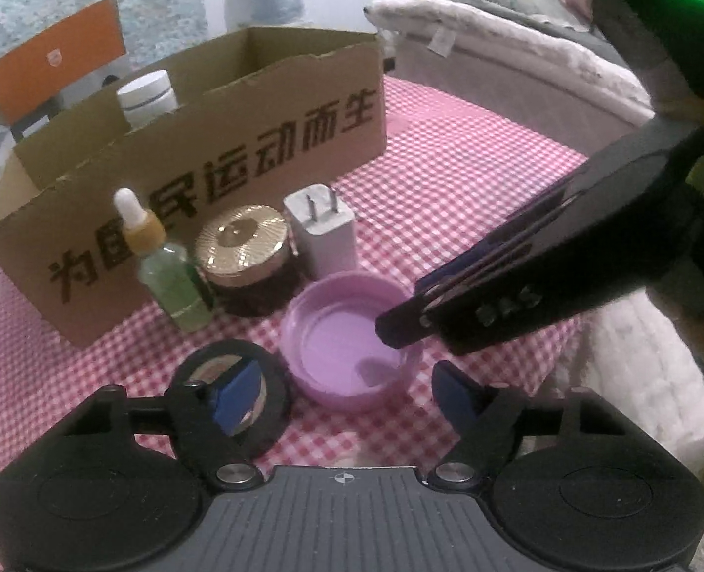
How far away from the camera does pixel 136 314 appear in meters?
0.211

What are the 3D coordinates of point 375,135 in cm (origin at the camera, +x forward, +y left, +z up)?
(28.1, -1.9, 12.1)

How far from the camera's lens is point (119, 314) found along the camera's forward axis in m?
0.200

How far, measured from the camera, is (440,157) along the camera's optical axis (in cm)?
29.9

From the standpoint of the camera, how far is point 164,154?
0.527 ft

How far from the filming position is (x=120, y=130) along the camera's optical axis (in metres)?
0.290

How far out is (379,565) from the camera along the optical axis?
0.041m

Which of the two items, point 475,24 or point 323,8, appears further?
point 323,8

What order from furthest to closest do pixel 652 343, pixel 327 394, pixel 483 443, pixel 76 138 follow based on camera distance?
pixel 76 138, pixel 652 343, pixel 327 394, pixel 483 443

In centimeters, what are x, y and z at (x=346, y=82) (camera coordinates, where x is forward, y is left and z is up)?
(22.2, 0.4, 13.6)

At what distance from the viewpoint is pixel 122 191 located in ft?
0.447

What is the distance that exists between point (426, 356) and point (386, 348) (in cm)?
2.2

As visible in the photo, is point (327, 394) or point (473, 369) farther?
point (473, 369)

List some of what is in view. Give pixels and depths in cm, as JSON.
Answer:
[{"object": "black tape roll", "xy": [277, 395], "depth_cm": 16.2}]

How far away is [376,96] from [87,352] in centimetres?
27.3

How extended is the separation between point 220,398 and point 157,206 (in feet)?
0.404

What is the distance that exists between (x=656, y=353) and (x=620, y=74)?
43.9 cm

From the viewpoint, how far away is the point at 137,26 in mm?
1127
